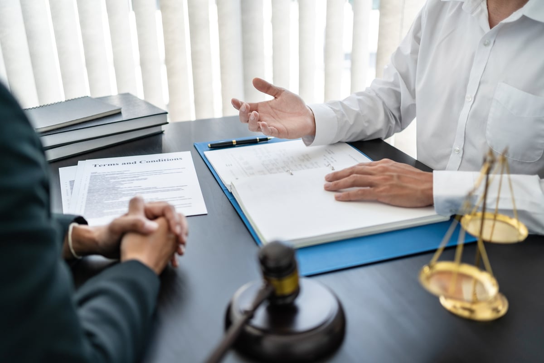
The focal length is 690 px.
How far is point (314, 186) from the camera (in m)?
1.16
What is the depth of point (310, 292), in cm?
87.1
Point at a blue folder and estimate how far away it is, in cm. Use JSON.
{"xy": [355, 245], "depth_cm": 101.3}
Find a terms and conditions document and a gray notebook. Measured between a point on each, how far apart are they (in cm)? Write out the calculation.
Terms and conditions document: at (133, 180), depth ≈ 121.7 cm
Gray notebook: at (69, 113), depth ≈ 137.2 cm
Difference across the image ≈ 20.9 cm
Depth difference = 137.2 − 121.7 = 15.5 cm
Straight-line distance = √(difference across the image² + depth difference²) = √(20.9² + 15.5²) = 26.0 cm
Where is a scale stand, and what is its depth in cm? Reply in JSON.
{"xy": [468, 277], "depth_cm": 84.8}
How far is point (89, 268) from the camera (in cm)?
97.1
